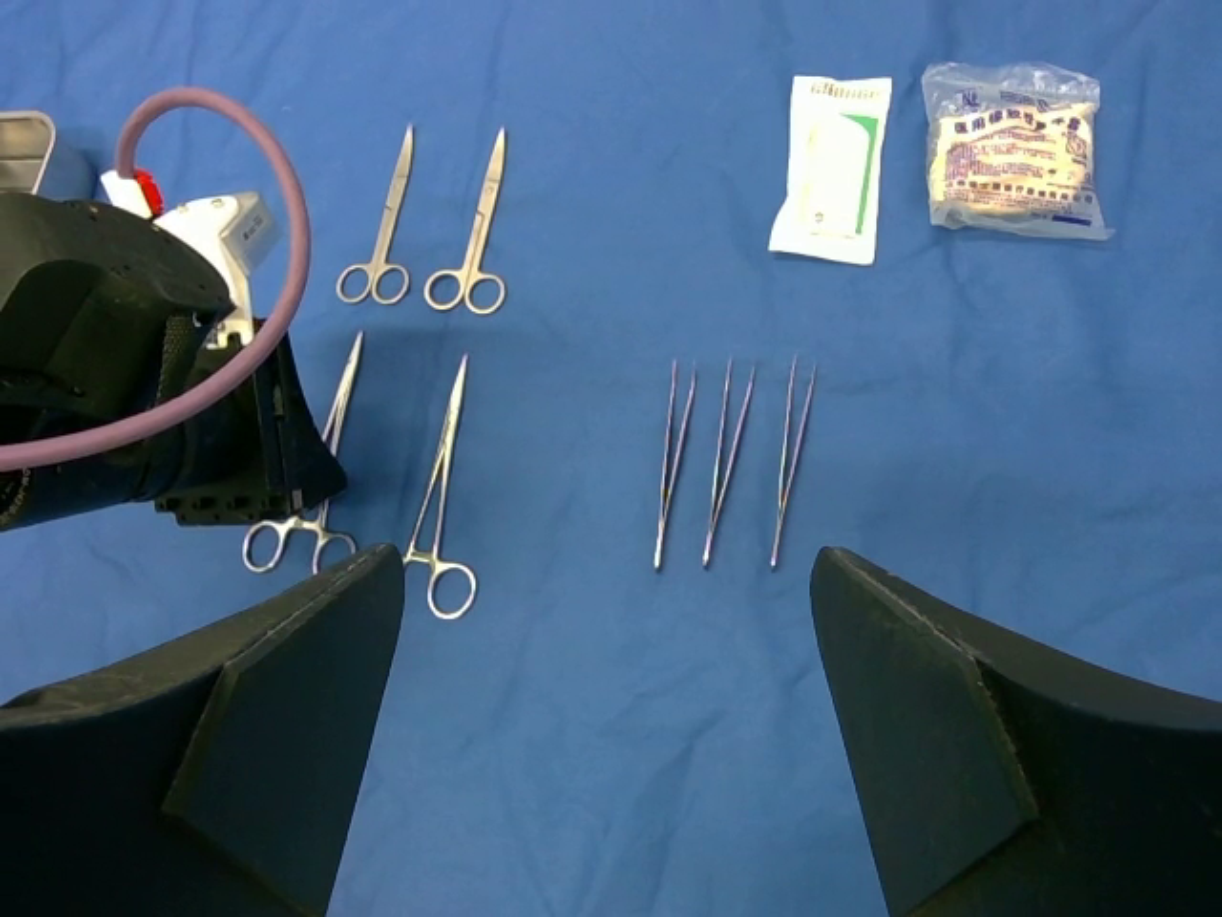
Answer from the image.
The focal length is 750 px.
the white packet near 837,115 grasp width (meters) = 0.054
